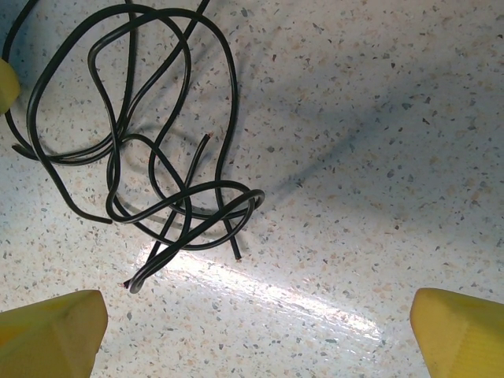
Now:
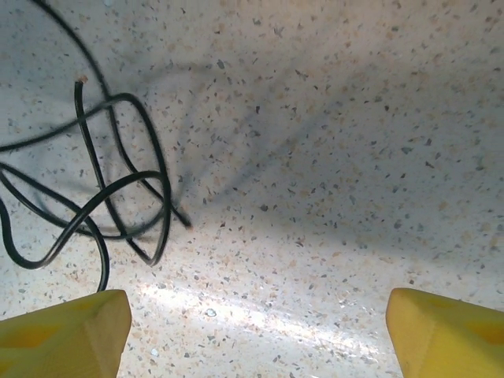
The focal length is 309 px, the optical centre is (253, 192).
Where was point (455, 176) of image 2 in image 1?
[448, 133]
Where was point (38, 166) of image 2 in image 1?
[67, 96]
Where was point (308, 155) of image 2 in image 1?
[316, 103]
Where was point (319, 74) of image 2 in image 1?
[334, 28]
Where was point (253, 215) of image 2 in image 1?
[260, 155]
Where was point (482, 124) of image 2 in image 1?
[479, 86]
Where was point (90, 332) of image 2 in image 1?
on the gripper
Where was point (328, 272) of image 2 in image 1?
[323, 213]
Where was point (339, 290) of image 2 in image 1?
[330, 230]
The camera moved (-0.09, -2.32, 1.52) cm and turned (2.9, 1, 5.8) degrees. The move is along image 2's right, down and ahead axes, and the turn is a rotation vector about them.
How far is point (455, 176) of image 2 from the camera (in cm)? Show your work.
Match in image 1: (448, 133)
Lens distortion: small
Corrected for the turn = (448, 133) rotated by (-2.9, -1, -5.8) degrees = (433, 131)
Disparity in y = 131 - 176 = -45 px
Pixels from centre = 131 - 192 = -61 px
Depth = (focal length · move down - pixels from centre · move ahead) / disparity = (309 · (-2.32) - (-61) · 1.52) / (-45) = (-716.88 - (-92.72)) / (-45) = -624.16 / (-45) = 13.9 cm
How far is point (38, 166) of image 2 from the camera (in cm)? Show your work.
Match in image 1: (67, 96)
Lens distortion: small
Corrected for the turn = (67, 96) rotated by (-2.9, -1, -5.8) degrees = (54, 131)
Disparity in y = 131 - 166 = -35 px
Pixels from centre = 131 - 192 = -61 px
Depth = (focal length · move down - pixels from centre · move ahead) / disparity = (309 · (-2.32) - (-61) · 1.52) / (-35) = (-716.88 - (-92.72)) / (-35) = -624.16 / (-35) = 17.8 cm
